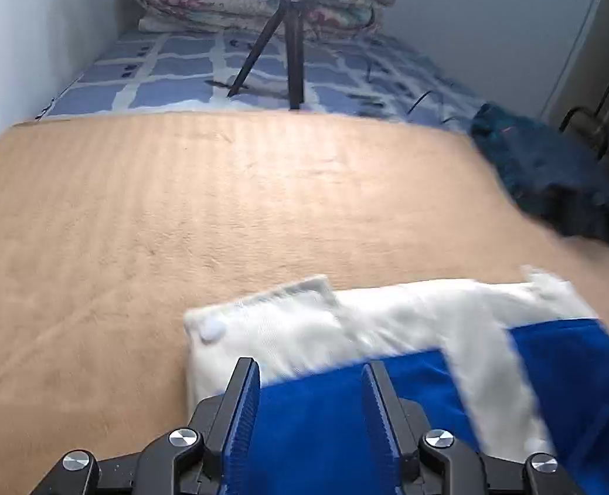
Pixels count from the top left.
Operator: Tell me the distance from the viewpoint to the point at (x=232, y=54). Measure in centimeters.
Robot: 75.0 centimeters
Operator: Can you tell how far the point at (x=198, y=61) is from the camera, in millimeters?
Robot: 695 millimeters
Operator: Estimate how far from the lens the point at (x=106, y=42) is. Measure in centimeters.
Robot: 75.2 centimeters
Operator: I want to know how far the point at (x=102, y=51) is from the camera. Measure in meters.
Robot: 0.735 meters
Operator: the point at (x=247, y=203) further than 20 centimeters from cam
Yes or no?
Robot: yes
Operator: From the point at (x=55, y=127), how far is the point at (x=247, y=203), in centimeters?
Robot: 31.5 centimeters
